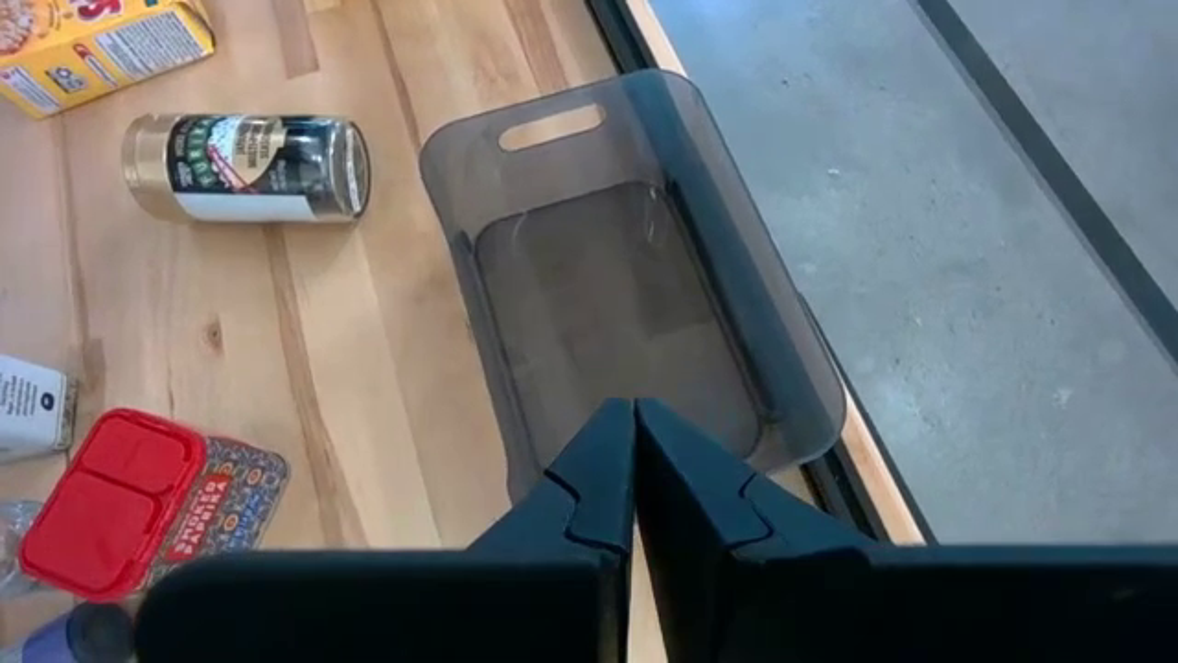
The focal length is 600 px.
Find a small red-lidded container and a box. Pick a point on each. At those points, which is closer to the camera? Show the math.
Small red-lidded container: at (92, 542), depth ≈ 22.2 cm
Box: at (83, 46), depth ≈ 36.0 cm
Depths: 22.2 < 36.0
Closer to the camera: small red-lidded container
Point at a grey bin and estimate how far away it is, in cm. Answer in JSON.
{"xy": [632, 295], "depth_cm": 34.1}
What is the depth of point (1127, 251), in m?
1.286
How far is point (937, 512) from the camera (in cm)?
111.3
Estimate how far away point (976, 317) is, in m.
1.240
